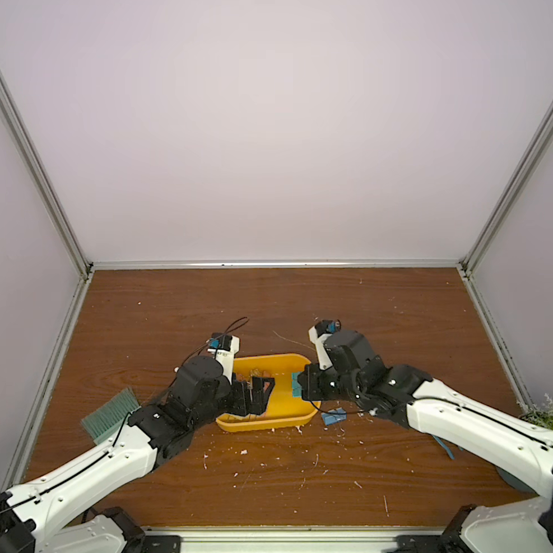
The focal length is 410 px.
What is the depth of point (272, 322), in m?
1.11
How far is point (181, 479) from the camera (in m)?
0.84
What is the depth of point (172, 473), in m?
0.85
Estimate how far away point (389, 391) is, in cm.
57.8
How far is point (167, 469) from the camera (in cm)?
85.1
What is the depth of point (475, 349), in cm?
107.7
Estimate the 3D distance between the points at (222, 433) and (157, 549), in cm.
24.8
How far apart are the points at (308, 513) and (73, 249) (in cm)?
94.7
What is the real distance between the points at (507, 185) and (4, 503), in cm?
122.8
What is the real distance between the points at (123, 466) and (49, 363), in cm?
67.9
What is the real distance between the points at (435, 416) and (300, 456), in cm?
41.1
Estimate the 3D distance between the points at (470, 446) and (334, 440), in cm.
41.2
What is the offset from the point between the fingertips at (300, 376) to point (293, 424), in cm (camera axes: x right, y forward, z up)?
-0.8, 7.4, -12.1
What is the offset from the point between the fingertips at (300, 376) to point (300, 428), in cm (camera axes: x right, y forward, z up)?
0.9, 7.9, -13.1
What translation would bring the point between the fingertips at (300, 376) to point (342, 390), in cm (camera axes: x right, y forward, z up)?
5.2, -15.4, 0.5
